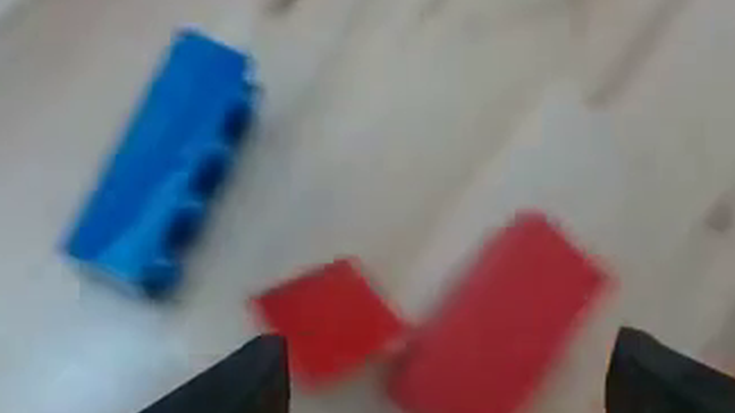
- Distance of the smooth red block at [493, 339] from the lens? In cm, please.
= 18.9
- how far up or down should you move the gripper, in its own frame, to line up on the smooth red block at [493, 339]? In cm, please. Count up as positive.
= -3.2
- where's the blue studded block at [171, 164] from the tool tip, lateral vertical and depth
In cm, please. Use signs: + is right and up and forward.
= (-6.0, +1.3, +7.5)
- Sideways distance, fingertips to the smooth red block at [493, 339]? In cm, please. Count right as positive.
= +2.0
